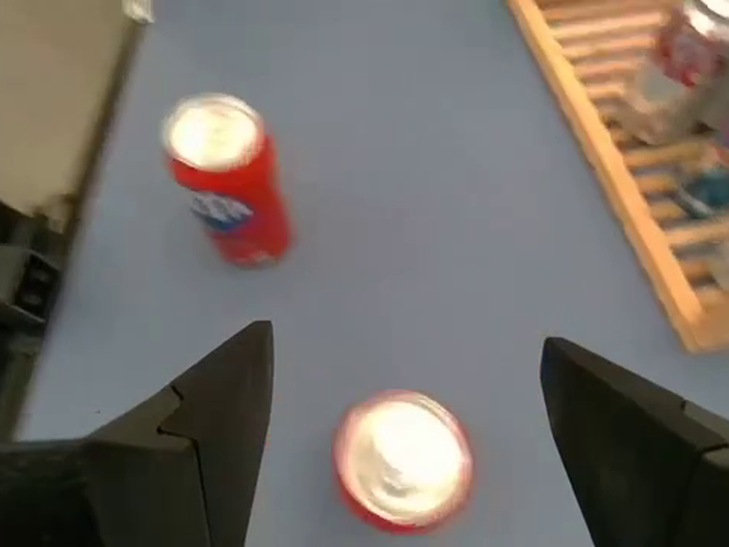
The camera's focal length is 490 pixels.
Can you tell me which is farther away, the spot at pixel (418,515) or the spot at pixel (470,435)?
The spot at pixel (470,435)
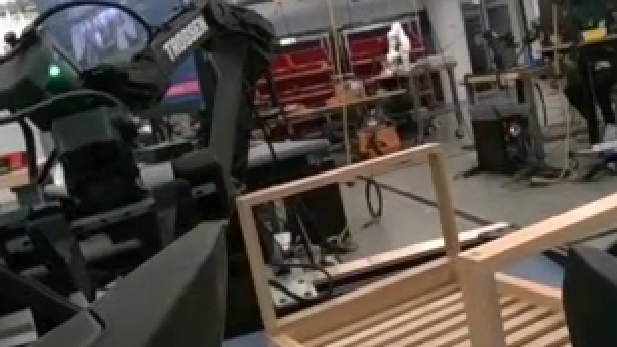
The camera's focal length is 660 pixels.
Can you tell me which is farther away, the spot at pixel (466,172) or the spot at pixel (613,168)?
The spot at pixel (466,172)
